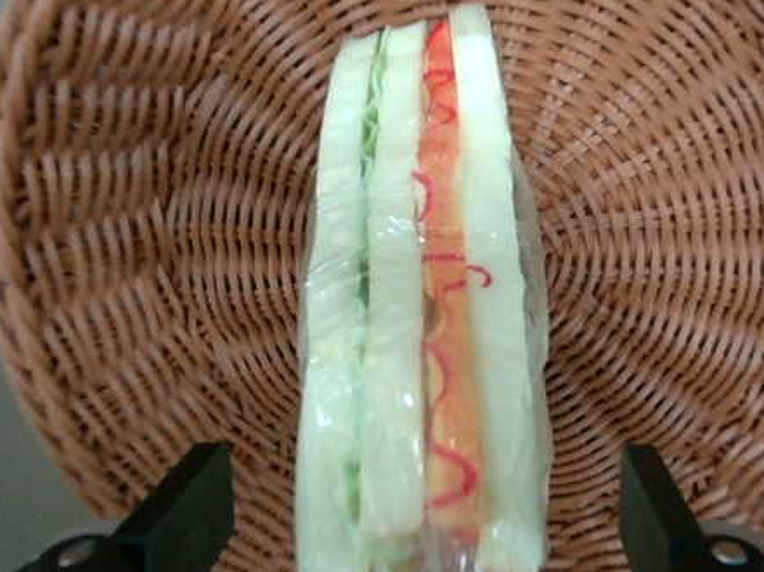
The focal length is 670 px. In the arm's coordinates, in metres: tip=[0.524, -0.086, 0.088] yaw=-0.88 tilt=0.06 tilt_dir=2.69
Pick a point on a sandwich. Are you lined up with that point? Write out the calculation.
Sandwich: pixel (421, 328)
Going straight down, the gripper lands at: (431, 456)
Gap right in the image ≈ 0.001 m
Gap up in the image ≈ 0.037 m
Image right, in the arm's axes = (cos(yaw), sin(yaw)) = (cos(-0.88), sin(-0.88)) = (0.637, -0.771)
Image up, in the arm's axes = (-sin(yaw), cos(yaw)) = (0.771, 0.637)
Move = gap right × image right + gap up × image up = 0.001 × (0.637, -0.771) + 0.037 × (0.771, 0.637) = (0.029, 0.023) m
New position = tip + move = (0.524, -0.086) + (0.029, 0.023) = (0.553, -0.063) m
Length of the move = √(0.029² + 0.023²) = 0.037 m
Lined up (within 0.02 m)? 0.037 ≥ 0.02, so no
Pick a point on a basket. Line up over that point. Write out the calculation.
Basket: pixel (754, 215)
Going straight down, the gripper lands at: (431, 456)
Gap right in the image ≈ 0.099 m
Gap up in the image ≈ 0.047 m
Image right, in the arm's axes = (cos(yaw), sin(yaw)) = (cos(-0.88), sin(-0.88)) = (0.637, -0.771)
Image up, in the arm's axes = (-sin(yaw), cos(yaw)) = (0.771, 0.637)
Move = gap right × image right + gap up × image up = 0.099 × (0.637, -0.771) + 0.047 × (0.771, 0.637) = (0.099, -0.046) m
New position = tip + move = (0.524, -0.086) + (0.099, -0.046) = (0.623, -0.132) m
Length of the move = √(0.099² + (-0.046)²) = 0.109 m
Lined up to begin with (within 0.02 m)? 0.109 ≥ 0.02, so no
